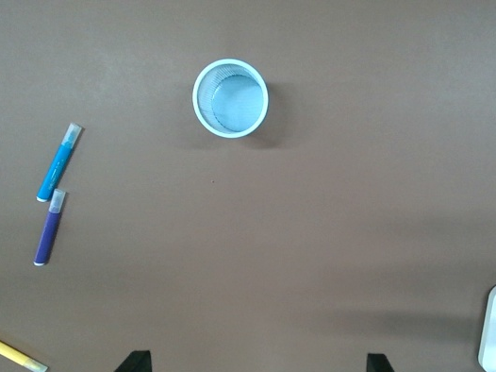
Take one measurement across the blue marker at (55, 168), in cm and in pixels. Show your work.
True span ~ 13.2 cm
Endpoints: (41, 200), (77, 124)
Span in pixels = sqrt((77 - 41)**2 + (200 - 124)**2) = 84 px
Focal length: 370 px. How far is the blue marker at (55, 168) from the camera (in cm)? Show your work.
Depth = focal length * true span / span in pixels = 370 * 13.2 / 84 = 58.1 cm
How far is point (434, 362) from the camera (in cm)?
63.9
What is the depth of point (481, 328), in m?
0.621
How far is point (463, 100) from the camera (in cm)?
52.7
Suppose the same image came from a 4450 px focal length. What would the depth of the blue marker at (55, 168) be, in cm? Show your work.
Depth = focal length * true span / span in pixels = 4450 * 13.2 / 84 = 699.3 cm
